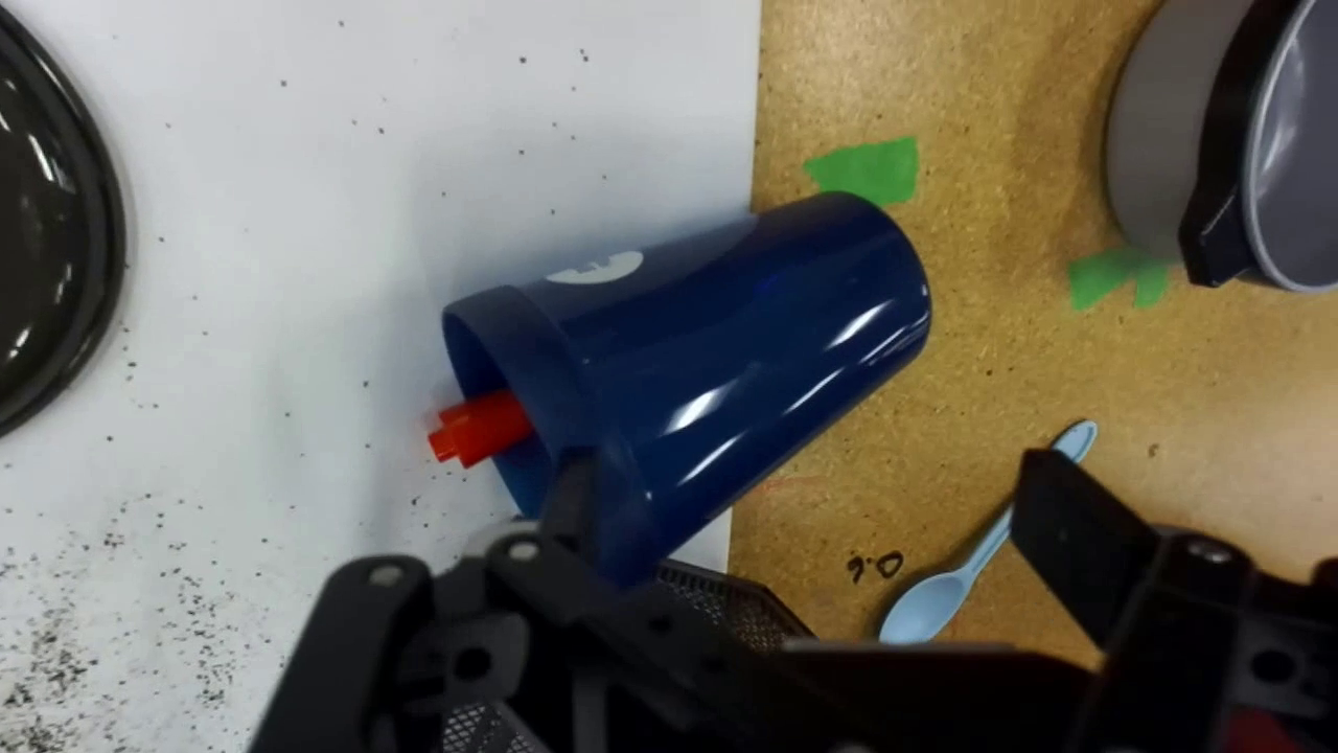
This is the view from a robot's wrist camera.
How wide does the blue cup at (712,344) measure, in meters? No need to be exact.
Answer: ~0.07 meters
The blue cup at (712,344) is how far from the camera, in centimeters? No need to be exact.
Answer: ~18 centimeters
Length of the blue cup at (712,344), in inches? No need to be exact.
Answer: ~5 inches
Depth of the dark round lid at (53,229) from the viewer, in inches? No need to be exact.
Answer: ~7 inches
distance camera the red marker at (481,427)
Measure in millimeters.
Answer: ~199 millimeters
